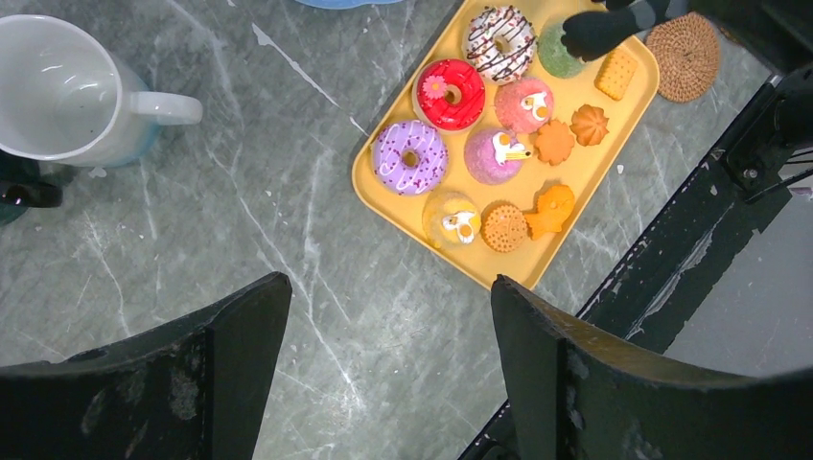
The axial distance from the jaws to the white mug @ x=82, y=115 is 19.6 centimeters.
The sideways correction needed to align the end effector with the white mug @ x=82, y=115 is 25.4 centimeters left.
Right now, the dark green mug @ x=26, y=192 is 28.0 centimeters from the gripper tips.
The approach-axis offset between the TCP and the yellow tray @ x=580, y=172 is 24.8 centimeters.
The left-right offset of the yellow tray with respect to the end effector is 19.0 centimeters right.
